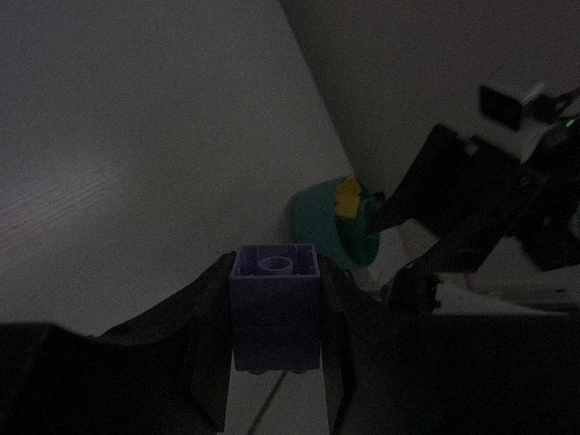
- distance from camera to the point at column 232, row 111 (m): 0.52
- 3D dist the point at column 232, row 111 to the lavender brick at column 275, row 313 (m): 0.45
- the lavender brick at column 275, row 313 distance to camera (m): 0.13
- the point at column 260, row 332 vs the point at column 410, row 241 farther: point at column 410, row 241
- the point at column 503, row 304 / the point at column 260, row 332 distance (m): 0.52
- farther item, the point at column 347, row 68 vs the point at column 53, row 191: point at column 347, row 68
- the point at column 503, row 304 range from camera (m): 0.53
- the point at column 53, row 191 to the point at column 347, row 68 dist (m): 0.61
